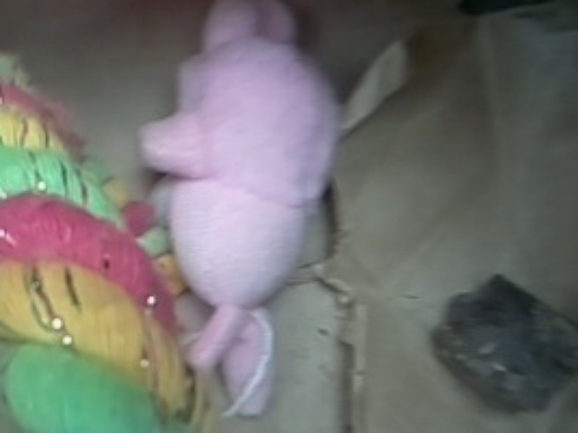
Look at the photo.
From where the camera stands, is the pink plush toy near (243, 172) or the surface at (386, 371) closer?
pink plush toy near (243, 172)
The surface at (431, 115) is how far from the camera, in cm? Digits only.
22
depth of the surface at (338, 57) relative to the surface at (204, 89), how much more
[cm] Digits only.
3
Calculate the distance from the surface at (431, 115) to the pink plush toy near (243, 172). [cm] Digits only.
7
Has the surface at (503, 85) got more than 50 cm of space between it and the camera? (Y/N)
N
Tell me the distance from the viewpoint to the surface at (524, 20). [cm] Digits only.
23
